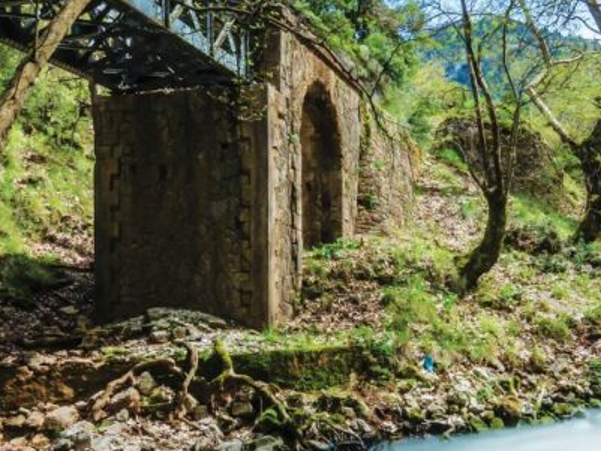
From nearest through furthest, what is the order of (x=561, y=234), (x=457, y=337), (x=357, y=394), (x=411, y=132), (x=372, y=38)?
(x=357, y=394) → (x=457, y=337) → (x=372, y=38) → (x=561, y=234) → (x=411, y=132)

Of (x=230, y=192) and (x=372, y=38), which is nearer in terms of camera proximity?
(x=230, y=192)

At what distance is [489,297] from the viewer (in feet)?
36.4

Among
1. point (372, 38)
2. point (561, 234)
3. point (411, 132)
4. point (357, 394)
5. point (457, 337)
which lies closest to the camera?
point (357, 394)

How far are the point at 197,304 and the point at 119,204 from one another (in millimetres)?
1965

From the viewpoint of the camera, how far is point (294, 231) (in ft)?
35.4

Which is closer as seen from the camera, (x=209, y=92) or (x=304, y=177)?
(x=209, y=92)

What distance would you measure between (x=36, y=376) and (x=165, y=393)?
1.35 m

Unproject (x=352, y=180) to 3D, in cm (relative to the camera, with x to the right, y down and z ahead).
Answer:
(114, -88, 1389)

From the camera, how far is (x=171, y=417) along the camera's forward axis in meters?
7.52

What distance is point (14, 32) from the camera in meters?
9.07

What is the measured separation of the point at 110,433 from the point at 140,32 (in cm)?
491

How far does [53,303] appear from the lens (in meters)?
11.3

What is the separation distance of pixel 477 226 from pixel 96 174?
9.10m

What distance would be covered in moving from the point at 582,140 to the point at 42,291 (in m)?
12.4

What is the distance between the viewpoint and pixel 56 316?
10.9 meters

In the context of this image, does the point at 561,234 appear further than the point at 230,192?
Yes

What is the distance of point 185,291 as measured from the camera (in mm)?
10215

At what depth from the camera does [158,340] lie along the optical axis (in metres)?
8.84

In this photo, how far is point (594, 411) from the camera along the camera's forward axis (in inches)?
339

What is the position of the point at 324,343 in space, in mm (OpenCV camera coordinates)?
(333, 1486, 8360)

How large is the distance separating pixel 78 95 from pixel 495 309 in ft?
37.5

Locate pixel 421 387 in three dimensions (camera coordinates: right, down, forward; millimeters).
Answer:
(1589, 2103, 8467)
